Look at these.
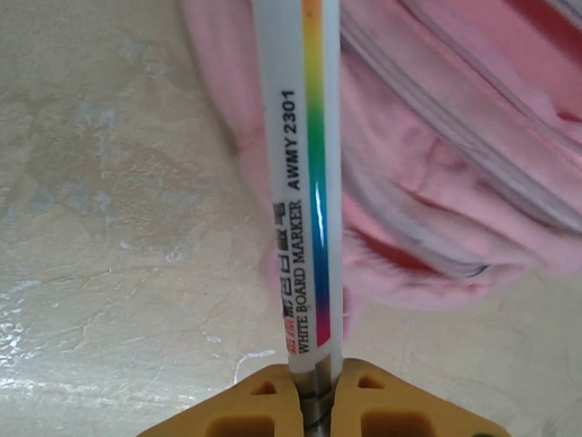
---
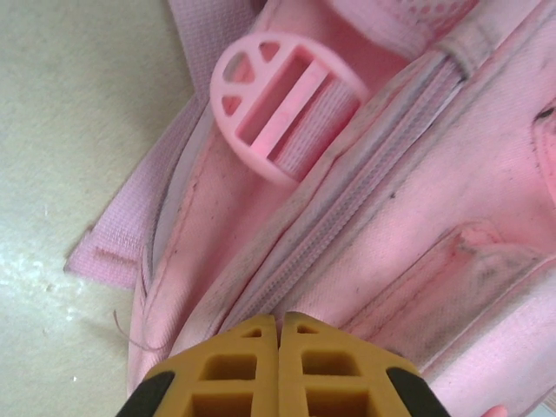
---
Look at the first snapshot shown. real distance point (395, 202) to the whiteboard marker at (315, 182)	0.179m
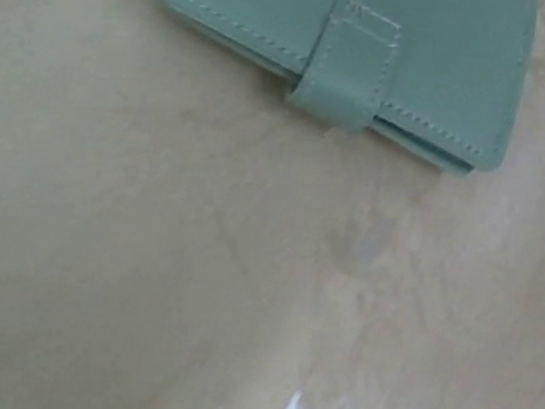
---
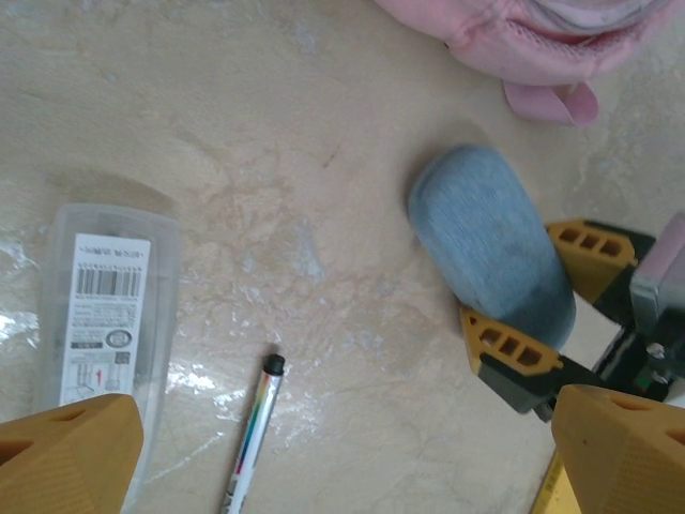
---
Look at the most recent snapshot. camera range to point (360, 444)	0.258m
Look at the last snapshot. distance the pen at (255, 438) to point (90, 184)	0.139m
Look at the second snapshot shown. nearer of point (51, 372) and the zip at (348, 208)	the zip at (348, 208)
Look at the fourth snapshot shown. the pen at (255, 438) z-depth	0.210m
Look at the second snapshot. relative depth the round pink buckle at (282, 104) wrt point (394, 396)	0.032m
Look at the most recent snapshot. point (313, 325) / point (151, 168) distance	0.108m
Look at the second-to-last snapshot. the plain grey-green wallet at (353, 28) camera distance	0.190m
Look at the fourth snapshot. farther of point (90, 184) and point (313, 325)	point (313, 325)
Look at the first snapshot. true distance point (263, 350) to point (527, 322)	0.221m
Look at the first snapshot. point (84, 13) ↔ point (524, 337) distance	0.344m
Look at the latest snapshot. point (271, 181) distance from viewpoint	0.189m
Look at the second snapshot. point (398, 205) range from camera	0.107m
